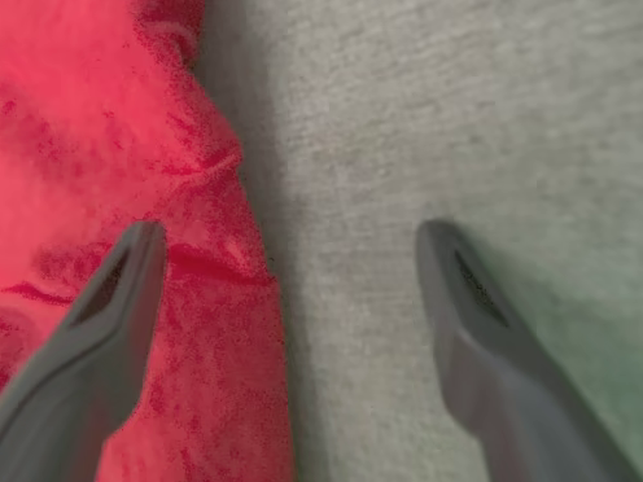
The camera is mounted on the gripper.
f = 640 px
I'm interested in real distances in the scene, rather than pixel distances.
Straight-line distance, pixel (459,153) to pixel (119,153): 2.5 inches.
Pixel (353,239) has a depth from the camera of 4.3 inches.
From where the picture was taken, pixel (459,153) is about 3.6 inches away.
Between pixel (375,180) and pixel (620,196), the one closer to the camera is pixel (620,196).
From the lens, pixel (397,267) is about 4.1 inches away.
